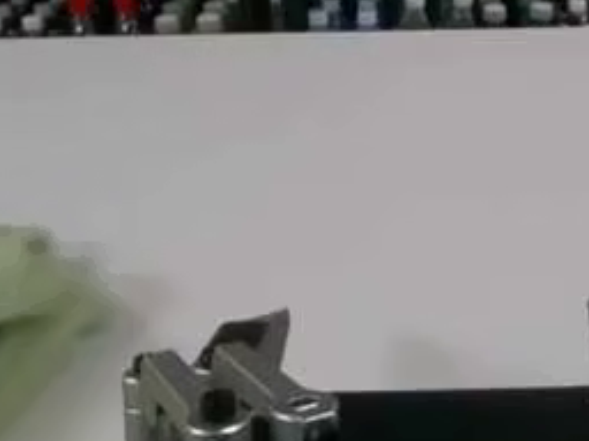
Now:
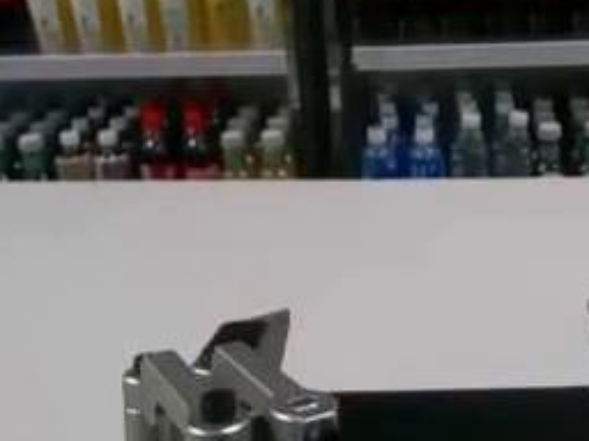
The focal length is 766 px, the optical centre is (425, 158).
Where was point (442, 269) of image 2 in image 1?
[383, 114]
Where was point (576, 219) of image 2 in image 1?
[519, 67]
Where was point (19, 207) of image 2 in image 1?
out of view
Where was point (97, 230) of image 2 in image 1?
[16, 85]
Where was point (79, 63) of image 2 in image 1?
out of view
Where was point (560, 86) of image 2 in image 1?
out of view
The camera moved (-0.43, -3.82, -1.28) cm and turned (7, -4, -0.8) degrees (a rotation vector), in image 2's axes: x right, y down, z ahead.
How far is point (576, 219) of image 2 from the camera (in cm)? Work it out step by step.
In image 1: (519, 67)
Lens distortion: small
Corrected for the turn = (519, 67) rotated by (-7, 4, 0.8) degrees = (574, 162)
Parallax in y = 162 - 219 = -57 px
Pixels from centre = 162 - 158 = 4 px
Depth = (focal length * move down - pixels from centre * move ahead) / parallax = (766 * (-3.82) - 4 * (-1.28)) / (-57) = (-2926.12 - (-5.12)) / (-57) = -2921 / (-57) = 51.2 cm
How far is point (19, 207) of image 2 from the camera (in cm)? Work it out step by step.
In image 1: out of view, so can't triangulate
Depth by eye ~ 55.0 cm
